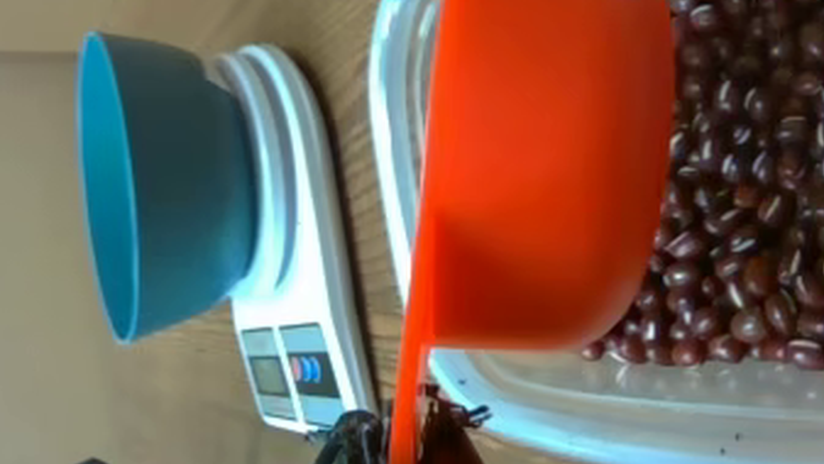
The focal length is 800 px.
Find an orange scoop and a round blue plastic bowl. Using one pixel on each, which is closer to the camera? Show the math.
Orange scoop: pixel (553, 67), depth ≈ 9.2 cm
Round blue plastic bowl: pixel (162, 130), depth ≈ 36.3 cm
Depths: 9.2 < 36.3
Closer: orange scoop
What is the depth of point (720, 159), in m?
0.159
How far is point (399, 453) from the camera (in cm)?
7.6
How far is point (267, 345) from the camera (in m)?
0.464
